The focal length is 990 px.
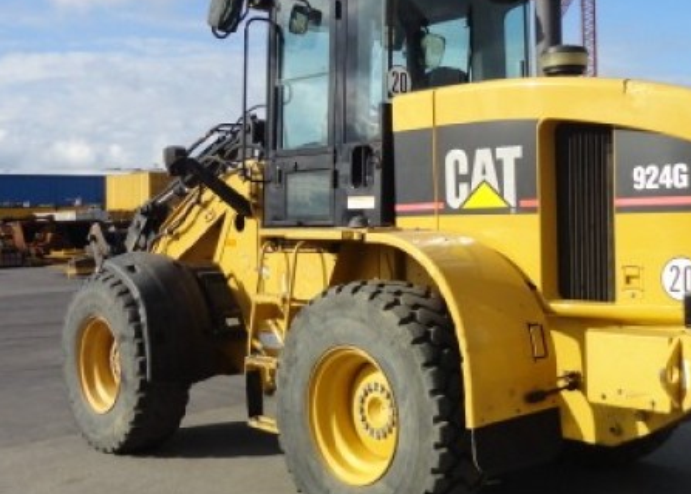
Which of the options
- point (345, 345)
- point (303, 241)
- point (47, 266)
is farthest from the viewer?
point (47, 266)

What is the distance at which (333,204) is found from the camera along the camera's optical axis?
575cm

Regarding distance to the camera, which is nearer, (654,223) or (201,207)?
(654,223)

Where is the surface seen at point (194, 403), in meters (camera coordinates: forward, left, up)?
(8.76, 1.30, -1.35)

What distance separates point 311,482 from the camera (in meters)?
5.02

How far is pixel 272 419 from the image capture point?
5.99 meters

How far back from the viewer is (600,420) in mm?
4461

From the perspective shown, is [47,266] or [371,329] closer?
[371,329]

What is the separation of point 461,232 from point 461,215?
0.29ft

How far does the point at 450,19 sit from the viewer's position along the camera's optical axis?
584 cm

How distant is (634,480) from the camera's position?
573 centimetres

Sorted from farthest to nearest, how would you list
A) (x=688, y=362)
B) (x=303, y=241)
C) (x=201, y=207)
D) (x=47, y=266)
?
(x=47, y=266) > (x=201, y=207) > (x=303, y=241) > (x=688, y=362)

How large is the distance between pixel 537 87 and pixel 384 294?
1.25 metres

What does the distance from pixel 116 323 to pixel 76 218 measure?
88.2 feet

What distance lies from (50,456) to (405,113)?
11.3 feet

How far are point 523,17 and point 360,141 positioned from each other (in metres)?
1.44

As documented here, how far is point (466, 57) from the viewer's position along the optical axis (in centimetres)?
590

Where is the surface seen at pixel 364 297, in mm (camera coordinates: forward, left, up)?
(4758, -91, -240)

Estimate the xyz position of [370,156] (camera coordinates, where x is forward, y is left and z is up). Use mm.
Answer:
(5529, -140, 506)

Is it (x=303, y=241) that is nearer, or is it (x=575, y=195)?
(x=575, y=195)

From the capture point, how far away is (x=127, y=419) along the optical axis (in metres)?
6.57

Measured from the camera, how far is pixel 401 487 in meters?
4.53

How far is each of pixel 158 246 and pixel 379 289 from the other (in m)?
3.27
